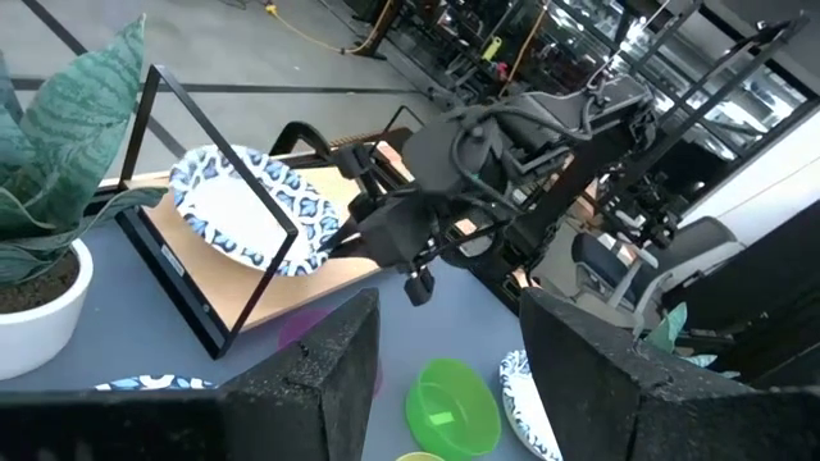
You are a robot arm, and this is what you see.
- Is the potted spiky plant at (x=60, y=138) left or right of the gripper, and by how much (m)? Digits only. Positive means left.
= 0.232
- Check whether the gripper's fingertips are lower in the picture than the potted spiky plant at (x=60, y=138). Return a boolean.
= true
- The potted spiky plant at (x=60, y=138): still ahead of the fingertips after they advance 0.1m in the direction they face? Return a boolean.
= true
